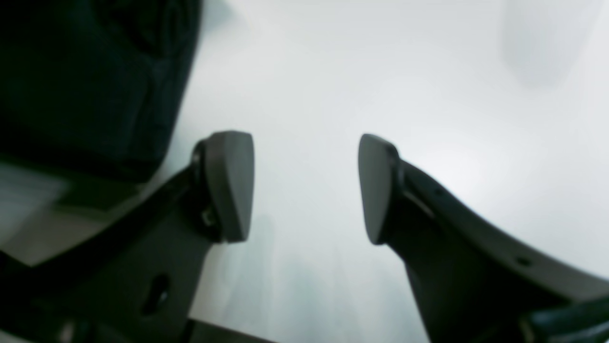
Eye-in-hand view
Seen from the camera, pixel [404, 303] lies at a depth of 17.5cm.
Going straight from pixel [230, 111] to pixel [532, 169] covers 23.1cm.
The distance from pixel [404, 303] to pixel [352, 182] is 8.9cm.
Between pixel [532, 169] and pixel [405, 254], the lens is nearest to pixel [405, 254].
